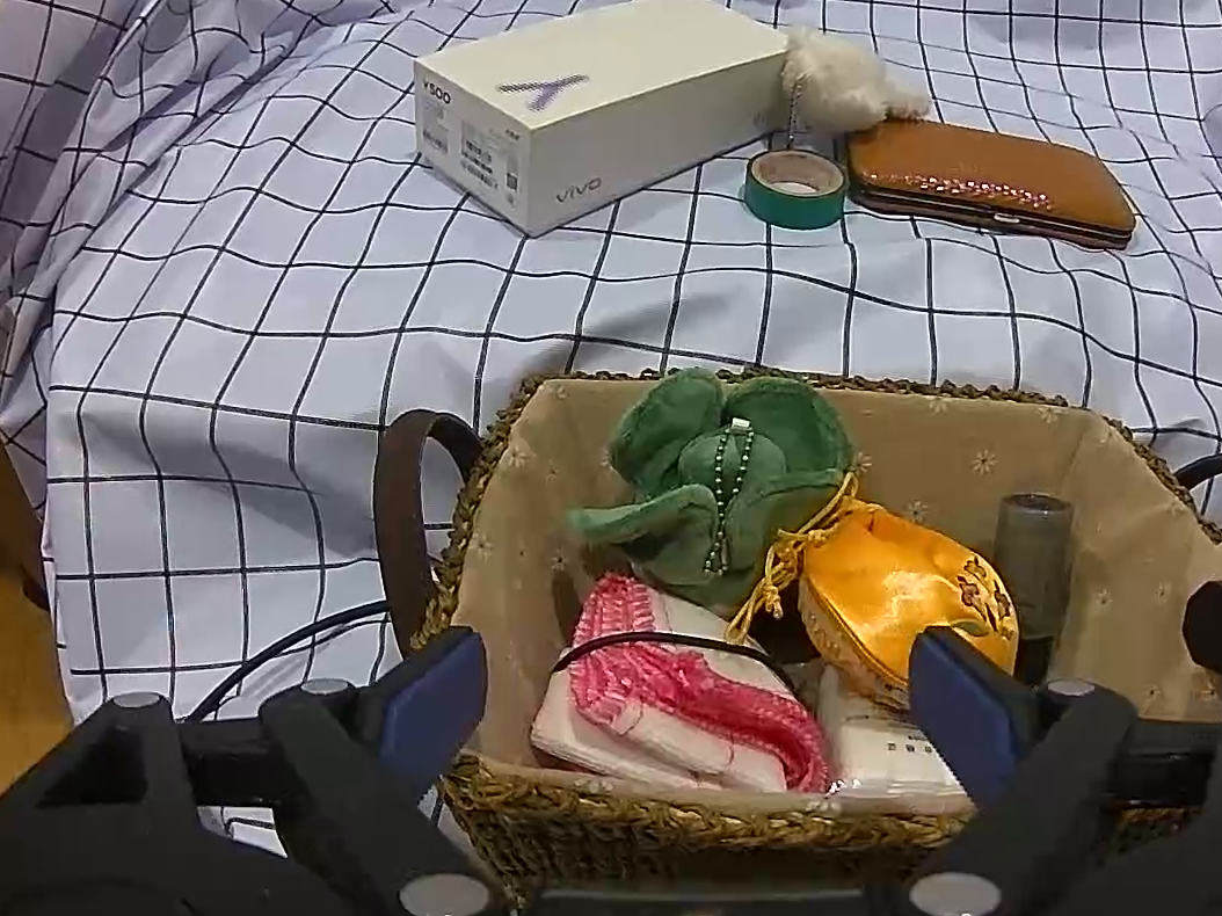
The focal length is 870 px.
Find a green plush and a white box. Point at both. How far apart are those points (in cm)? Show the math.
Green plush: pixel (692, 540), depth ≈ 25.7 cm
White box: pixel (551, 121), depth ≈ 32.3 cm
Offset across the image ≈ 16.7 cm
Depth offset = 32.3 − 25.7 = 6.6 cm
Total distance = √(offset across the image² + depth offset²) = √(16.7² + 6.6²) = 18.0 cm
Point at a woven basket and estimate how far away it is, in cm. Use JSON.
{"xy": [537, 822], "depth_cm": 17.3}
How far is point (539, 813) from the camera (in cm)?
17.2
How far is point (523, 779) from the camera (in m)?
0.173
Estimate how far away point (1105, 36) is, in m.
0.536
